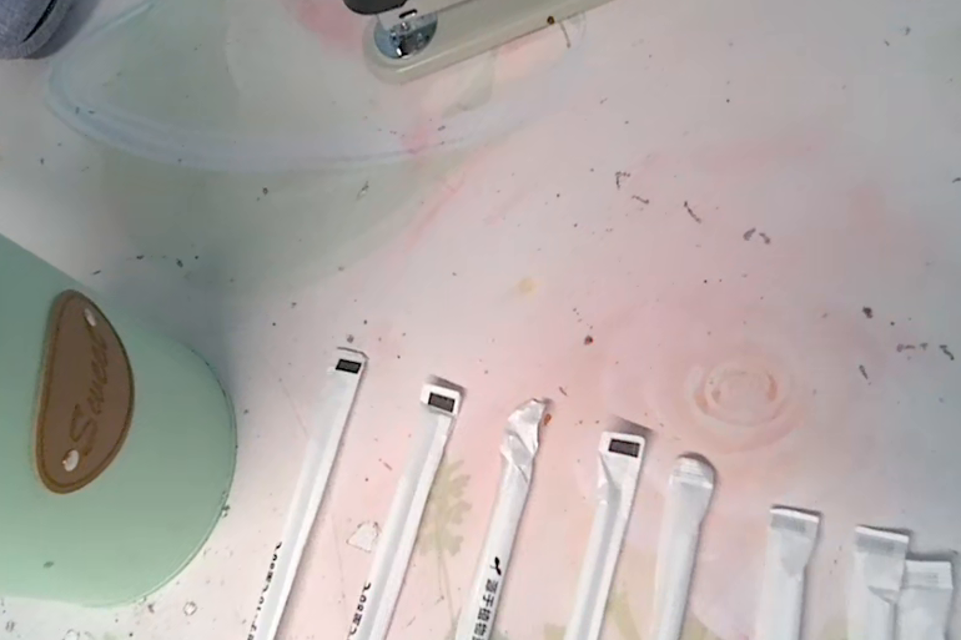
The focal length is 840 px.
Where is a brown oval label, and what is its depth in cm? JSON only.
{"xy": [87, 394], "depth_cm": 25.6}
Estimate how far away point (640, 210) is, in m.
0.325
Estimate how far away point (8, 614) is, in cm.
34.2
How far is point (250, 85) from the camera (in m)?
0.398
